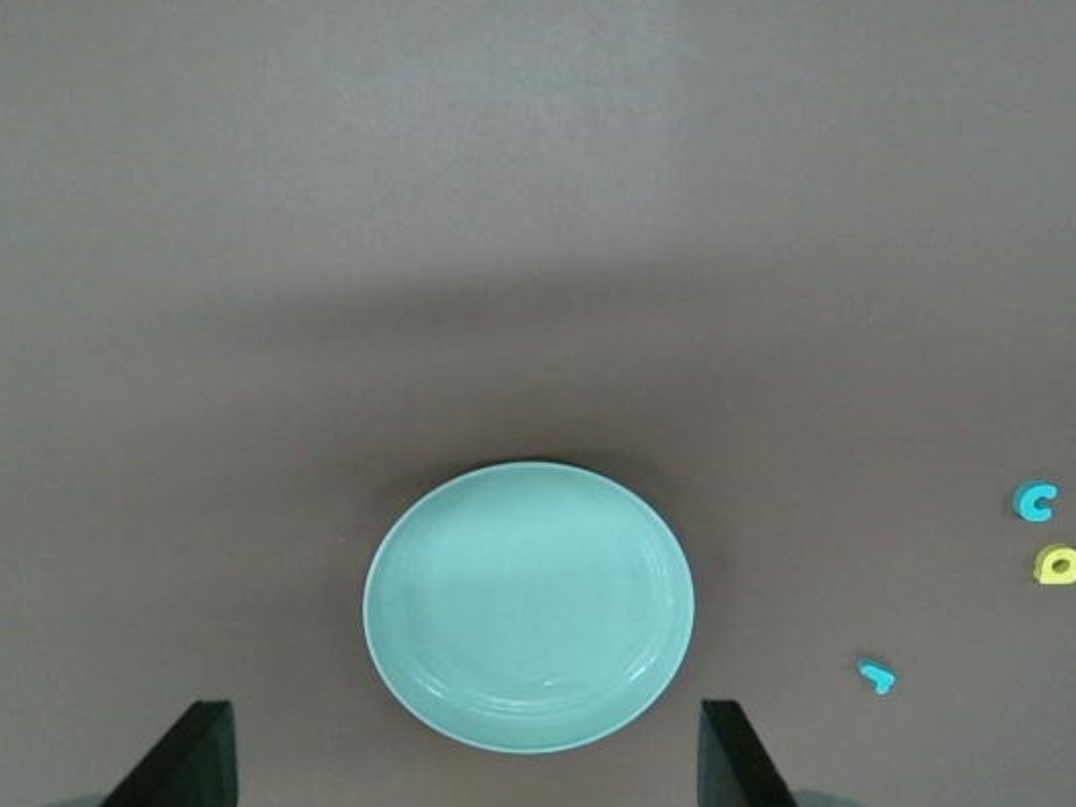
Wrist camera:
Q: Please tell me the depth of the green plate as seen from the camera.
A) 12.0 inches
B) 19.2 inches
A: B
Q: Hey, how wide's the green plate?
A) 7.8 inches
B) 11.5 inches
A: A
